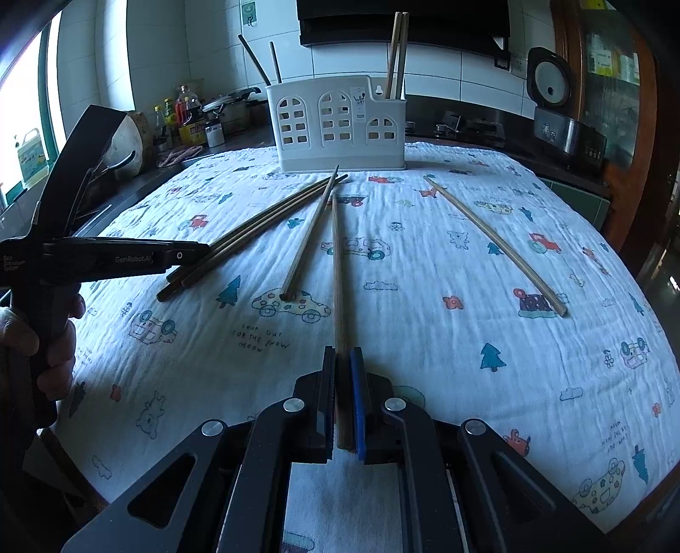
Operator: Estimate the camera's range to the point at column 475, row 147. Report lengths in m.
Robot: 0.530 meters
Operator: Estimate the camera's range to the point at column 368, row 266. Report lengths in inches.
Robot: 7.3 inches
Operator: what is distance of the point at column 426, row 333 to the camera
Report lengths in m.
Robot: 0.141 meters
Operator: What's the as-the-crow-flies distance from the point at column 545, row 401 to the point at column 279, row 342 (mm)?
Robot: 154 millimeters
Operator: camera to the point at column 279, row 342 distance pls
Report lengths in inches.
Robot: 5.6 inches
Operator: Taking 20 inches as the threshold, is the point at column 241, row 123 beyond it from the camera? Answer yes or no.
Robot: Yes
